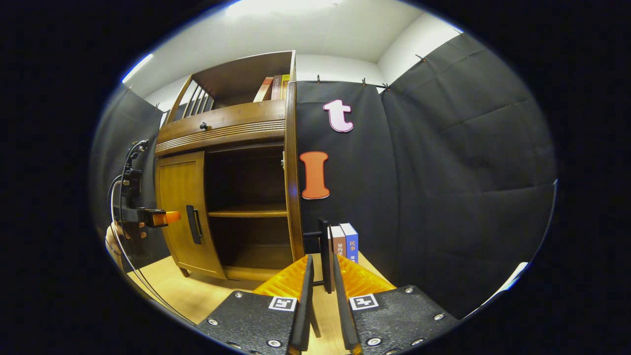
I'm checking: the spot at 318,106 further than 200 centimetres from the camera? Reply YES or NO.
NO.
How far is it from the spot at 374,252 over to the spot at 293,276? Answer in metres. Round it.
1.06 metres.
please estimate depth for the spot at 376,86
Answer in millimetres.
1121 millimetres.
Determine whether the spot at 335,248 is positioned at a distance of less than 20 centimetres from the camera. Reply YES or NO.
NO.
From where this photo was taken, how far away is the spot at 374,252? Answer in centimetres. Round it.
94 centimetres.
